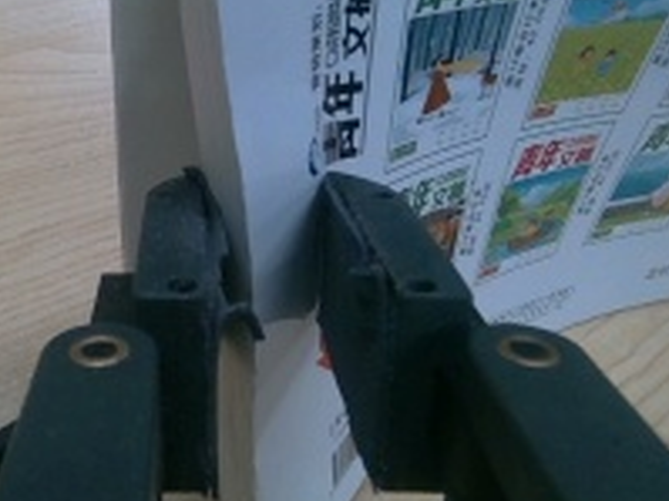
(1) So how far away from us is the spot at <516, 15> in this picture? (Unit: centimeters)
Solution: ~12.0 cm
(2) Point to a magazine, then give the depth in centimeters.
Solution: <492, 45>, 12.2 cm
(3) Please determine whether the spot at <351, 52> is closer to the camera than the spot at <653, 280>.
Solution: yep
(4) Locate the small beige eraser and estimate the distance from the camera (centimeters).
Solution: I'd need a view that shows the small beige eraser, and this one doesn't.
